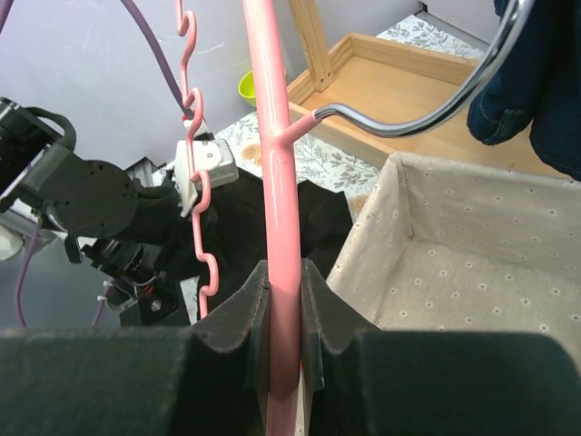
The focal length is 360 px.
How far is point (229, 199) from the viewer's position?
44.2cm

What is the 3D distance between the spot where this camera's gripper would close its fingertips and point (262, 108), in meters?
0.064

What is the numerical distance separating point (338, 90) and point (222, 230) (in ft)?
1.496

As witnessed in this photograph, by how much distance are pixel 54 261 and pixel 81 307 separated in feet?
0.578

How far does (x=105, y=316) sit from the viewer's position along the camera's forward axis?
64.3 centimetres

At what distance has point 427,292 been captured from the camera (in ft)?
1.521

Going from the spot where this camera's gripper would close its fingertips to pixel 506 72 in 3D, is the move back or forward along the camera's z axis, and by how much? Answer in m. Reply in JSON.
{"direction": "forward", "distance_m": 0.114}

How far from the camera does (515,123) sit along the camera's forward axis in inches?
12.25

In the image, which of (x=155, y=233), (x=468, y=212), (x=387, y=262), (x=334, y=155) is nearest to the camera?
(x=155, y=233)

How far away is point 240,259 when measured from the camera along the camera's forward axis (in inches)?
17.11

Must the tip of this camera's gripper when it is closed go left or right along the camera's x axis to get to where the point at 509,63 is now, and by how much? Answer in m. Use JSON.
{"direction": "right", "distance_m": 0.158}

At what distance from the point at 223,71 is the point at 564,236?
2.256 feet

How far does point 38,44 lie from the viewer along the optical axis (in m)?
0.612

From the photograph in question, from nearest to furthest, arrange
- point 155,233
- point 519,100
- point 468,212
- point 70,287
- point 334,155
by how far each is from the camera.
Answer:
point 519,100
point 155,233
point 468,212
point 334,155
point 70,287

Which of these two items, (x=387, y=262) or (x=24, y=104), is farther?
(x=24, y=104)

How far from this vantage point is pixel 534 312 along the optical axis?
41.1 centimetres

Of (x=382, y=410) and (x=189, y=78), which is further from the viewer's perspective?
(x=189, y=78)

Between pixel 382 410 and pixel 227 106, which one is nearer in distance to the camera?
pixel 382 410

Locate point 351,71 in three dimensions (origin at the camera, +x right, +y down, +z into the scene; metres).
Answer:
(0.131, -0.324, 0.763)

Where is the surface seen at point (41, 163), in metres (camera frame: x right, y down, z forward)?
(-0.166, -0.039, 0.234)

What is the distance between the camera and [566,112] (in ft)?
0.839

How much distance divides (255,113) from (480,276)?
0.576 m

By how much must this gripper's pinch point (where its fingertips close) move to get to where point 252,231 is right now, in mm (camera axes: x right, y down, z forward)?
(-45, -8, 287)

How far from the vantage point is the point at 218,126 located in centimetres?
85.6

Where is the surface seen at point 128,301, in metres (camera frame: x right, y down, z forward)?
(-0.292, 0.142, 0.639)

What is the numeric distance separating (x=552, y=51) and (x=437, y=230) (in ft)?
0.835

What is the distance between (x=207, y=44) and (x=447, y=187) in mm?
583
